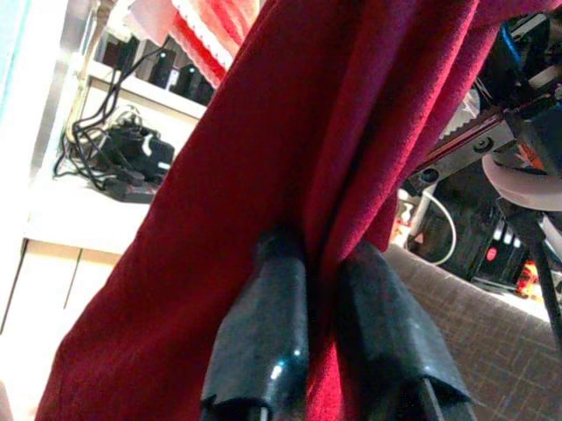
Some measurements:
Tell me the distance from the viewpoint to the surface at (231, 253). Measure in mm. Maybe 102 millimeters.
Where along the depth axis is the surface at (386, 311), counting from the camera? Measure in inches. Around 2.4 inches.
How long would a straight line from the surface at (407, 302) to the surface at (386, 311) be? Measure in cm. Estimated: 0.5 centimeters.
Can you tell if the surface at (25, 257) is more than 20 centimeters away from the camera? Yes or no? yes
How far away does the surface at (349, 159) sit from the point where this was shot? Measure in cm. Maybe 7.2 centimeters.
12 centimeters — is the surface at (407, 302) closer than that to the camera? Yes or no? yes
